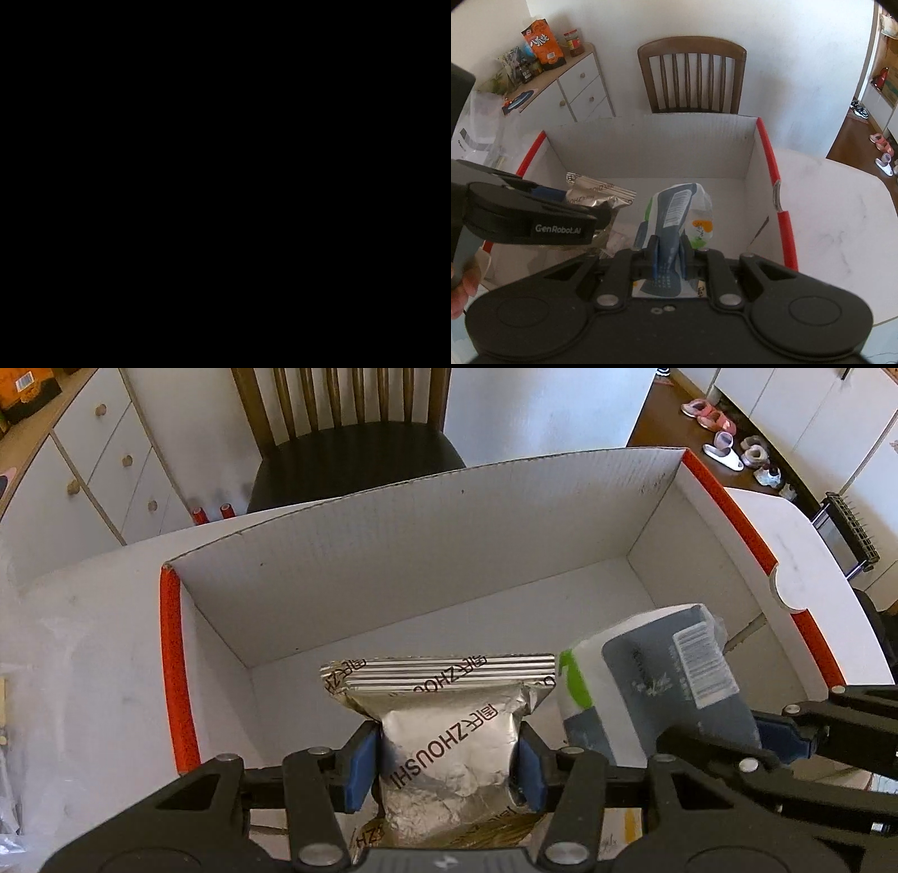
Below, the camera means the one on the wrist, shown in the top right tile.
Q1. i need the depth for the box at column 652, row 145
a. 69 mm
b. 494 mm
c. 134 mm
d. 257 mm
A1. d.

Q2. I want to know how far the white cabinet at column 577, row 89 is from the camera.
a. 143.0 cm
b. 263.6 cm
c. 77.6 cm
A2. c.

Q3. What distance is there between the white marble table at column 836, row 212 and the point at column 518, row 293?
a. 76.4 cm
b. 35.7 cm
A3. b.

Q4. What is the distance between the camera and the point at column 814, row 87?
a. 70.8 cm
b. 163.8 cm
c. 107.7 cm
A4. a.

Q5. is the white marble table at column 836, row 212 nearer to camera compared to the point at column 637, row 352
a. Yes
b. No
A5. b.

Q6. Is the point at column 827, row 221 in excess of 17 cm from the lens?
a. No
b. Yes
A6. b.

